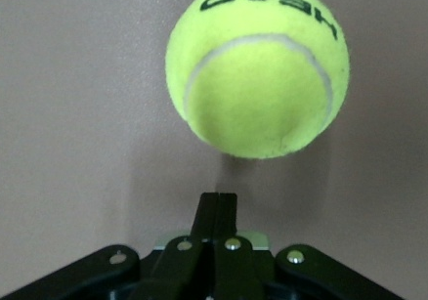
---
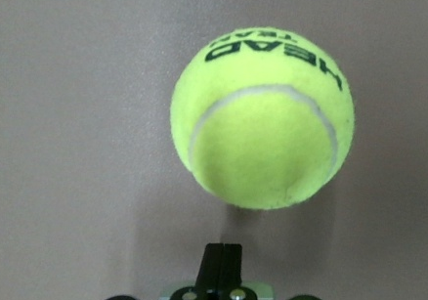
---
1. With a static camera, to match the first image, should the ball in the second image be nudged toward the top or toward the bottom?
toward the top
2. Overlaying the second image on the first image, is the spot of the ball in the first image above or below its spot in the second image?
above
